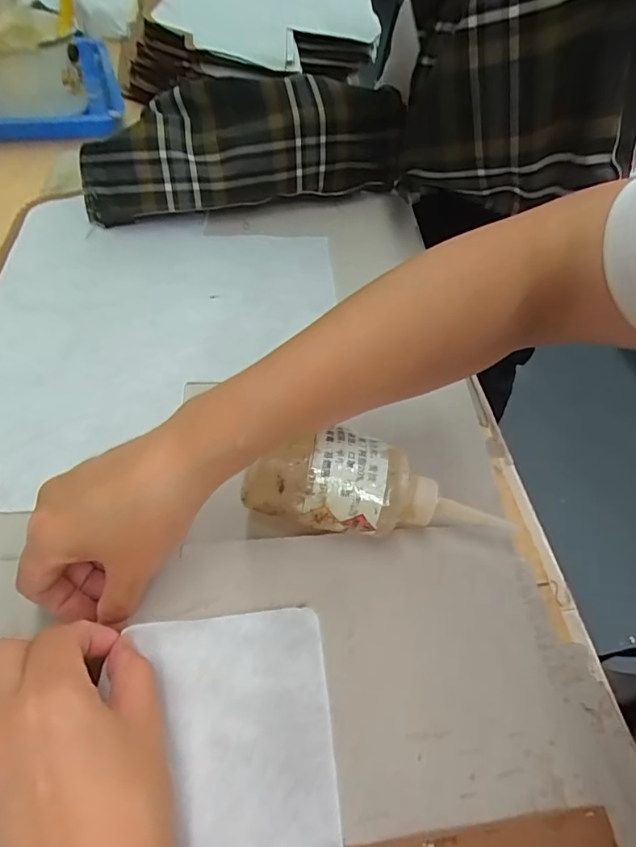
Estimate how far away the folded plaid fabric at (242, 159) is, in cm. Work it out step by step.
Opposite edges: (80, 164), (404, 119)
Actual size ≈ 34.4 cm
Size in pixels = √((404 - 80)² + (164 - 119)²) = 327 px
Focal length ≈ 480 px
Depth = focal length × actual size / size in pixels = 480 × 34.4 / 327 = 50.5 cm
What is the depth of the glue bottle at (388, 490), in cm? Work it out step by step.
Opposite edges: (247, 509), (496, 516)
Actual size ≈ 15.4 cm
Size in pixels = √((496 - 247)² + (516 - 509)²) = 249 px
Depth = focal length × actual size / size in pixels = 480 × 15.4 / 249 = 29.7 cm
